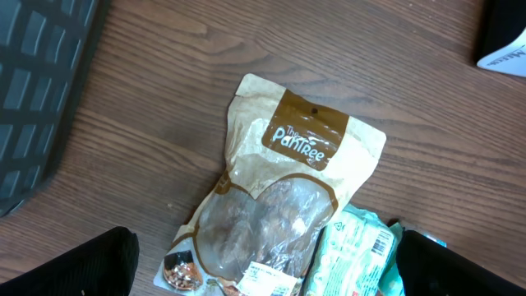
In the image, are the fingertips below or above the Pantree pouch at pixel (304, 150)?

Below.

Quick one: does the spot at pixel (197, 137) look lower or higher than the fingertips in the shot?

Higher.

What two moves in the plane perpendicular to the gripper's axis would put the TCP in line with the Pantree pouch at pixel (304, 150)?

Right: 3.9cm, down: 4.0cm.

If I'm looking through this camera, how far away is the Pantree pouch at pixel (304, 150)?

25.2cm.

